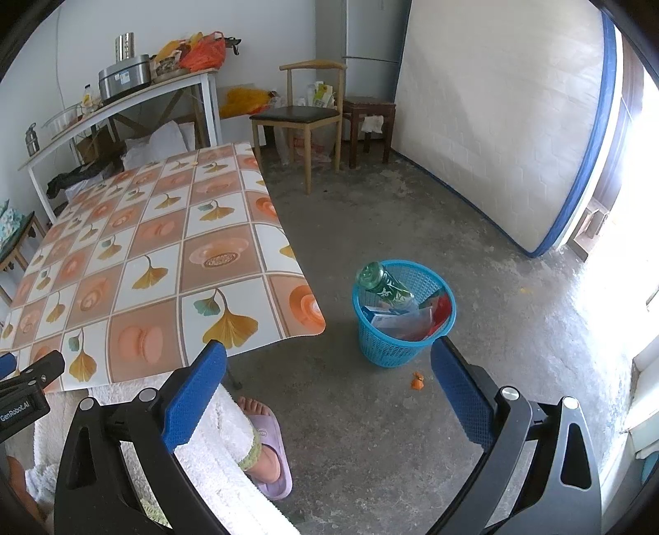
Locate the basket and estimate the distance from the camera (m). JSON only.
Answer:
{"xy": [401, 313], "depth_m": 0.636}

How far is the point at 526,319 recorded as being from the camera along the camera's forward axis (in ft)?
2.450

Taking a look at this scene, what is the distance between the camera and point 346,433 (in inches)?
21.21

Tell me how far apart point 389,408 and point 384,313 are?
259 mm

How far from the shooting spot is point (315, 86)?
176.3cm

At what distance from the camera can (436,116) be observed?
4.189 feet

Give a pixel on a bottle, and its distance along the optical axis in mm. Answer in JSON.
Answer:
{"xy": [384, 284], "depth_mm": 557}

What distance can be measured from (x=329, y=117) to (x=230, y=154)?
0.835m

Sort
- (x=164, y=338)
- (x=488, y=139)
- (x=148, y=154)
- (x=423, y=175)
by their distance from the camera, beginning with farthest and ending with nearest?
(x=423, y=175)
(x=148, y=154)
(x=488, y=139)
(x=164, y=338)

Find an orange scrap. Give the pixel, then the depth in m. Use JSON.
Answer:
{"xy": [417, 381], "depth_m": 0.624}

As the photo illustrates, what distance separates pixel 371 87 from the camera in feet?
5.198

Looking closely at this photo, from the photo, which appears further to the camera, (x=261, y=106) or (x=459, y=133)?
(x=261, y=106)

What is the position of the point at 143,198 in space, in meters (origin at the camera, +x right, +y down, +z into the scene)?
(-0.374, -0.150, 0.403)

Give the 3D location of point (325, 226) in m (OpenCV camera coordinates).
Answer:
(-0.002, -0.197, 1.100)

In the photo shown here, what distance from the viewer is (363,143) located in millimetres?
1746

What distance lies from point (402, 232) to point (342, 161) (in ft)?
2.652

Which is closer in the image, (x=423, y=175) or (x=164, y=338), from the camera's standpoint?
(x=164, y=338)

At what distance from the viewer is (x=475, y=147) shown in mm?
1107

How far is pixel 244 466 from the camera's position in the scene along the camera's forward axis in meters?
0.330

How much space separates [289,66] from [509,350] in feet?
5.756
